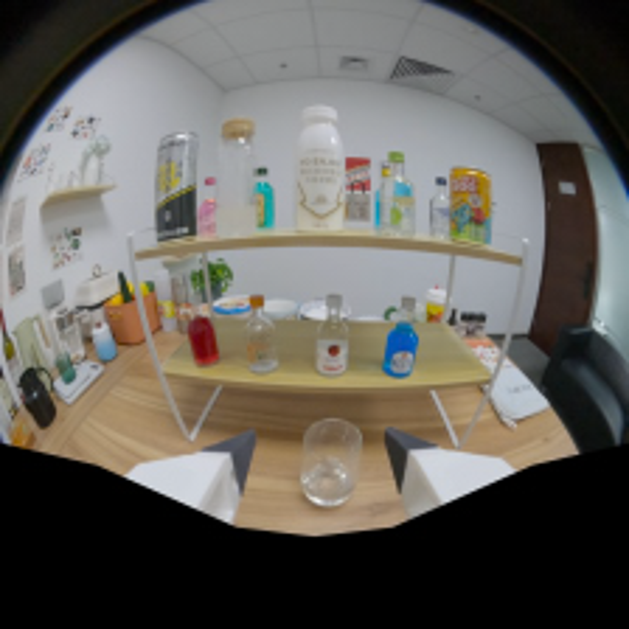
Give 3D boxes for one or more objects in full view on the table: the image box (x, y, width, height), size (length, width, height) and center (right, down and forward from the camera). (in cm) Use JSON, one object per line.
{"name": "clear drinking glass", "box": [300, 418, 62, 90], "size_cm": [6.8, 6.4, 13.5], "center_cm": [1.9, 19.4, 25.4]}

